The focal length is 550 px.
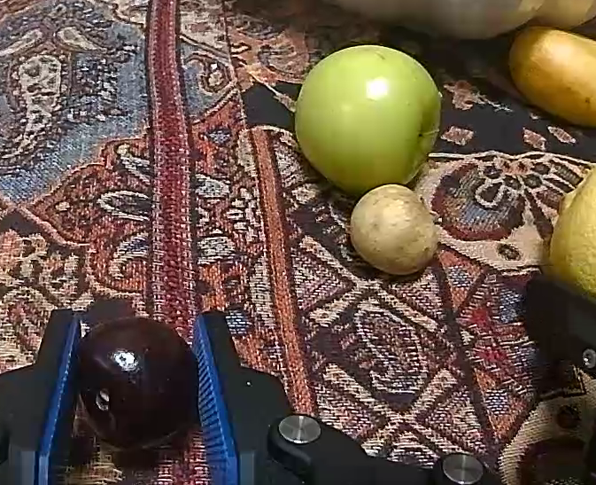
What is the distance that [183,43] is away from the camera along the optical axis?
222mm

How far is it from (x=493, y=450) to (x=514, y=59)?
16.4 centimetres

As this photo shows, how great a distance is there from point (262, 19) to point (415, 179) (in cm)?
11.2

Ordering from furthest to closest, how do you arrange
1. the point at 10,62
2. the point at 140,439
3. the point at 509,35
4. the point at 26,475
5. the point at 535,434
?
the point at 509,35 → the point at 10,62 → the point at 535,434 → the point at 140,439 → the point at 26,475

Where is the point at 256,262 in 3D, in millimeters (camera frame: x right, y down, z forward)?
(-12, 6, 162)

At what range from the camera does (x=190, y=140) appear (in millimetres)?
188

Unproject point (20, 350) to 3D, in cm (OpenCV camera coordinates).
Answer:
(-7.4, 3.1, 13.3)

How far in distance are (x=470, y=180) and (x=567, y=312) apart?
7.4cm

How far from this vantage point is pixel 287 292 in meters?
0.16

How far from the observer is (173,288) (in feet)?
0.50

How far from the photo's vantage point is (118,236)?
15.9 cm

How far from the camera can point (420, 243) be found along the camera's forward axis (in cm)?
15.4

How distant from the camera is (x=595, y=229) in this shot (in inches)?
5.44

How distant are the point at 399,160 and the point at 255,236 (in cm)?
5.0

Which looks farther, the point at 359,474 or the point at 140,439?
the point at 140,439

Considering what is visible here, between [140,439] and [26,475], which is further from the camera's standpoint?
[140,439]

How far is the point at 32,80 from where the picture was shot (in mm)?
199

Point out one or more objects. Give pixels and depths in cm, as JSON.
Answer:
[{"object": "round table", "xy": [1, 136], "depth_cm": 17.7}, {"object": "dark purple plum", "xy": [135, 379], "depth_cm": 10.2}]
